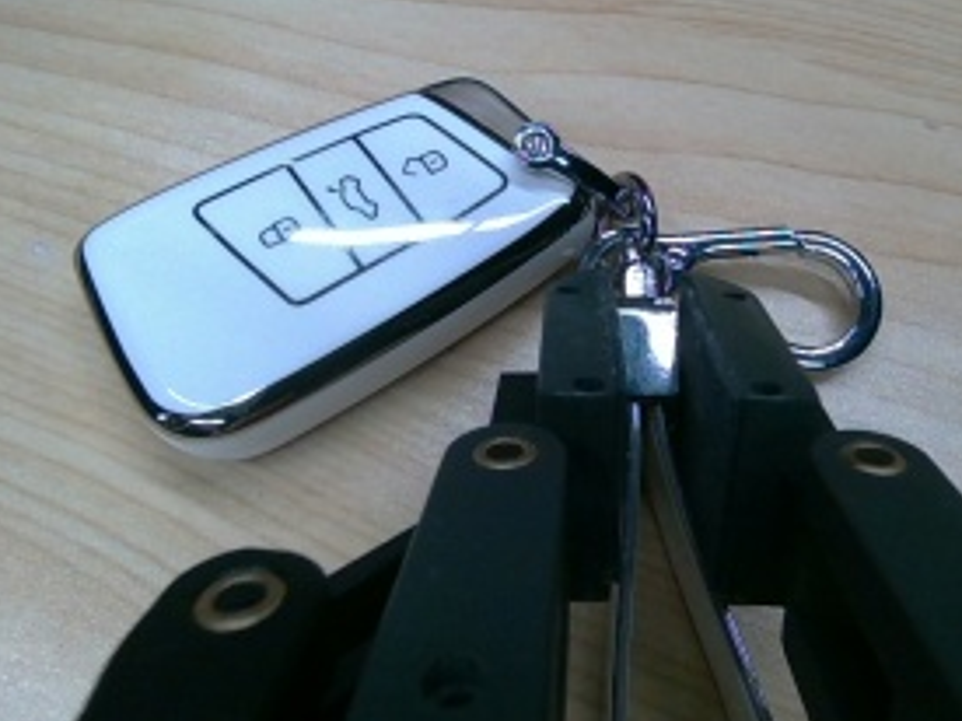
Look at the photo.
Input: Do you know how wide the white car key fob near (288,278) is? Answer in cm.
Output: About 6 cm, judging by the image.
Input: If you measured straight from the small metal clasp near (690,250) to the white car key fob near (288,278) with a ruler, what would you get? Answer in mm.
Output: Roughly 54 mm in a straight line.
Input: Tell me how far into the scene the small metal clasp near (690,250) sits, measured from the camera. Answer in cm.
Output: It's about 10 cm away.
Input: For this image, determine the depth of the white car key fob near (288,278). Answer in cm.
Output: The depth is 10 cm.
